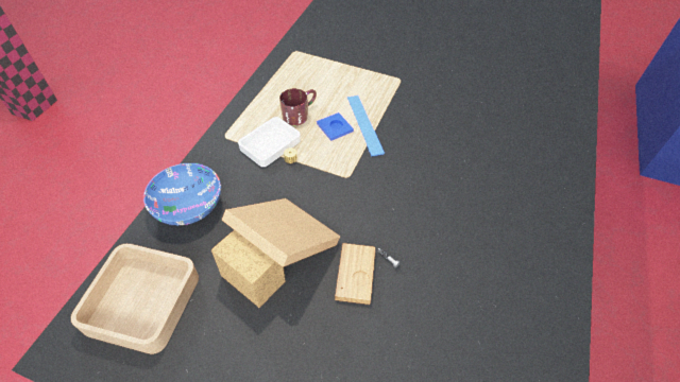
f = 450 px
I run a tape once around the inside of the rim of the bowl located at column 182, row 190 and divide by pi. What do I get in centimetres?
Around 15 cm
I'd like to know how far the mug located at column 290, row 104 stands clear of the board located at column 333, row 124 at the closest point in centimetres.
Around 3 cm
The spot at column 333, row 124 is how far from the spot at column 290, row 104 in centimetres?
Around 12 cm
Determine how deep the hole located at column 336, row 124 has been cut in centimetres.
Around 1 cm
